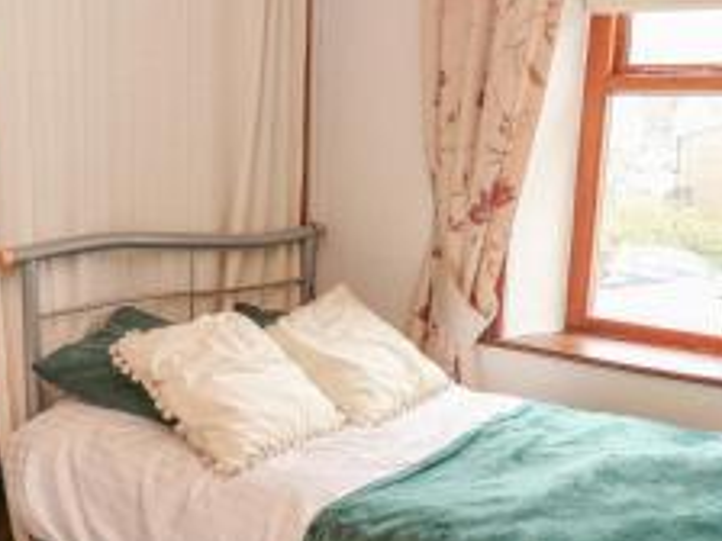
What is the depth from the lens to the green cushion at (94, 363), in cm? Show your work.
Edge pixels: (35, 364), (164, 422)
Physical size across the line of sight ≈ 35.0 cm
Apparent size = √((164 - 35)² + (422 - 364)²) = 141 px
Focal length ≈ 850 px
Distance = focal length × physical size / apparent size = 850 × 35.0 / 141 = 211.0 cm
